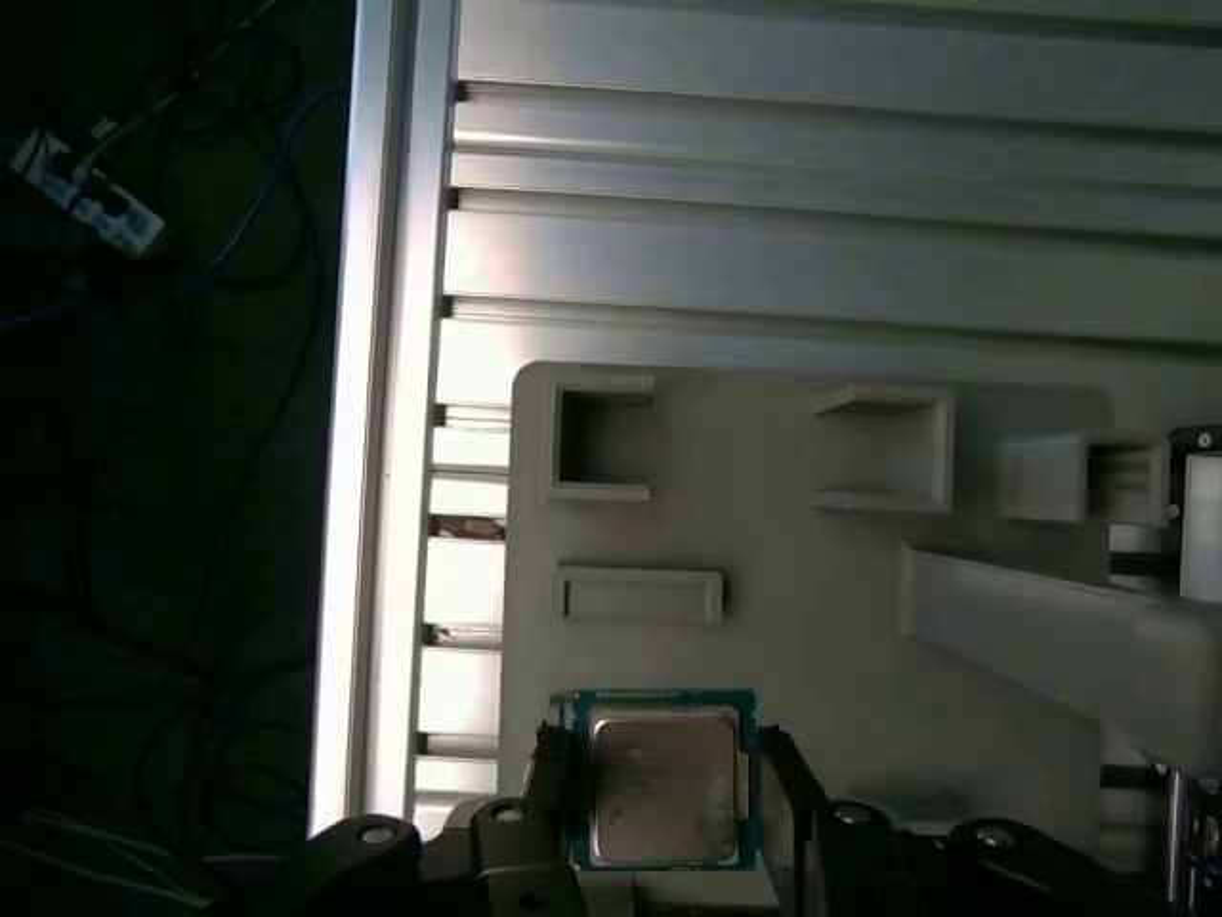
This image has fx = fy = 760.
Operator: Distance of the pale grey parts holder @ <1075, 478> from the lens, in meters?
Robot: 0.23
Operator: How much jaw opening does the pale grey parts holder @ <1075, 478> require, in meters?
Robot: 0.03
